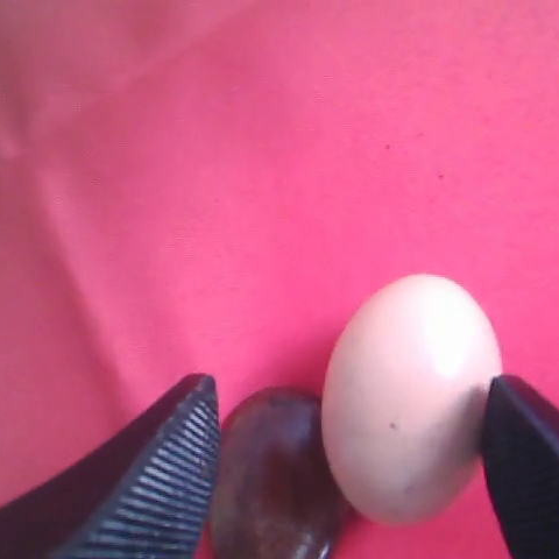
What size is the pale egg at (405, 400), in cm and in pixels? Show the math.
Real size ≈ 5.3 cm
Edges: (374, 519), (439, 277)
Size in the image = √((439 - 374)² + (519 - 277)²) = 251 px
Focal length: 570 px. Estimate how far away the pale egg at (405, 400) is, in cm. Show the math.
Depth = focal length × real size / size in the image = 570 × 5.3 / 251 = 12.0 cm
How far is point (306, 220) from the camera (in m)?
0.166
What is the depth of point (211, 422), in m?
0.111
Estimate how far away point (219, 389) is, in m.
0.165
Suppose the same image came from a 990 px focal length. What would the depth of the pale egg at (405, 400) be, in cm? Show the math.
Depth = focal length × real size / size in the image = 990 × 5.3 / 251 = 20.9 cm
